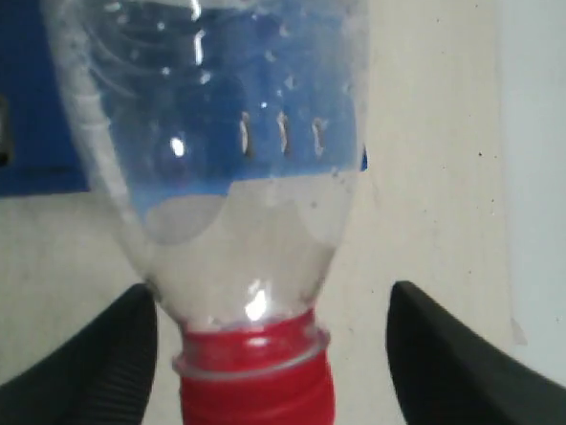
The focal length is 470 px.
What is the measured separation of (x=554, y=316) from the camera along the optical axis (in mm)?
386

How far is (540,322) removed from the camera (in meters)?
0.393

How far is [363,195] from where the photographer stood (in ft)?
0.803

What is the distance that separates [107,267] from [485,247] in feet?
1.039

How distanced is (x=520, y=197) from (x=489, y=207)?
33 mm

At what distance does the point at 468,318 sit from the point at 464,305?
1.2cm

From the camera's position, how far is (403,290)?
0.109 meters

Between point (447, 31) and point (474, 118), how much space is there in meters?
0.073

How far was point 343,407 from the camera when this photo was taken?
0.734 feet

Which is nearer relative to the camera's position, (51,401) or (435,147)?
(51,401)

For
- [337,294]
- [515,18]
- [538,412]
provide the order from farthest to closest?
[515,18] > [337,294] > [538,412]

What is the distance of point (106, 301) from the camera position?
13.7 cm

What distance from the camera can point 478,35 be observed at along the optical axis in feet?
1.265

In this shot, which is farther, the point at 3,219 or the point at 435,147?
the point at 435,147

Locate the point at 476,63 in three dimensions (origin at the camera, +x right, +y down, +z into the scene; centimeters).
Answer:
(15.6, -12.0, 37.9)

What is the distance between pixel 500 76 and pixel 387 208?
22.1 cm

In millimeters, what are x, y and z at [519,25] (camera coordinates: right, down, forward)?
(196, -155, 390)

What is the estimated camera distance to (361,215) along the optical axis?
9.55 inches

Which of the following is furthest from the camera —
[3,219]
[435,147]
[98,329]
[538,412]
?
[435,147]

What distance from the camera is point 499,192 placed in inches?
15.95

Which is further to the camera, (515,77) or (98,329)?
(515,77)

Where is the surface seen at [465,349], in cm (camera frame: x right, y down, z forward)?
(3.2, 2.4, 8.5)

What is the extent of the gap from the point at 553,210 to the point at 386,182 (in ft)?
0.648
